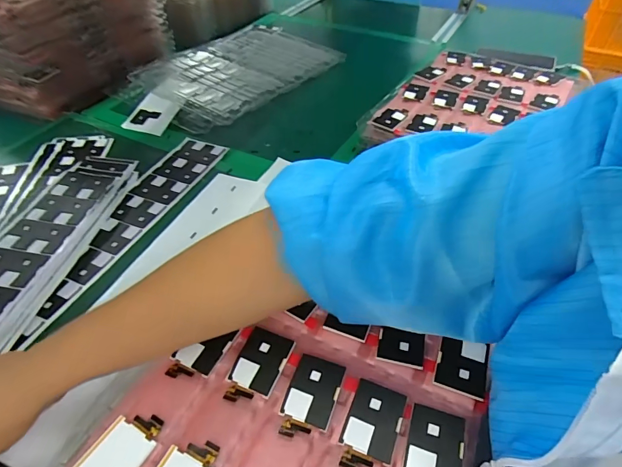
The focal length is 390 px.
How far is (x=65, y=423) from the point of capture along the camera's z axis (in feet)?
1.048

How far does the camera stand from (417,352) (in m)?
0.297

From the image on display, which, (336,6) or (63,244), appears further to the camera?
(336,6)

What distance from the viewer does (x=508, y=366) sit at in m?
0.225

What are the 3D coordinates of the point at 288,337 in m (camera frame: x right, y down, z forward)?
(-0.018, 0.084, 0.316)

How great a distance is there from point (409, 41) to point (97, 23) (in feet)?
2.091

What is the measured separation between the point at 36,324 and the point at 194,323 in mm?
232

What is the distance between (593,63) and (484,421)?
1.427 meters

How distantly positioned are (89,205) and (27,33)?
12.67 inches

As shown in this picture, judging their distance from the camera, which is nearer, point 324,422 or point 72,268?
point 324,422

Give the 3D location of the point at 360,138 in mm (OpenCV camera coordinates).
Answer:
(74, -141, 584)

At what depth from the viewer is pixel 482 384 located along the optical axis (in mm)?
278

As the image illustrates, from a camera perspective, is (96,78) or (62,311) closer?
(62,311)

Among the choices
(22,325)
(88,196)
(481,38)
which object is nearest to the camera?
(22,325)

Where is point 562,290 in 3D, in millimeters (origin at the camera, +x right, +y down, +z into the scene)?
(119, 27, 185)

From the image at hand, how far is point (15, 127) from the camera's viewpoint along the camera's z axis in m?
0.655

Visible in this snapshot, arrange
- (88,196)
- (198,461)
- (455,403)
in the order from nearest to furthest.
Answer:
(198,461), (455,403), (88,196)

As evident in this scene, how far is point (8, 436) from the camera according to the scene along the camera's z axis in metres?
0.250

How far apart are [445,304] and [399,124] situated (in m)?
0.369

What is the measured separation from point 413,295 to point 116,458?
21.2 centimetres

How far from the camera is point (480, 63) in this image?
67.6cm

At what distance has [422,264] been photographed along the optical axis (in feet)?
0.704

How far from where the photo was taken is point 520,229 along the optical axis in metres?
0.188
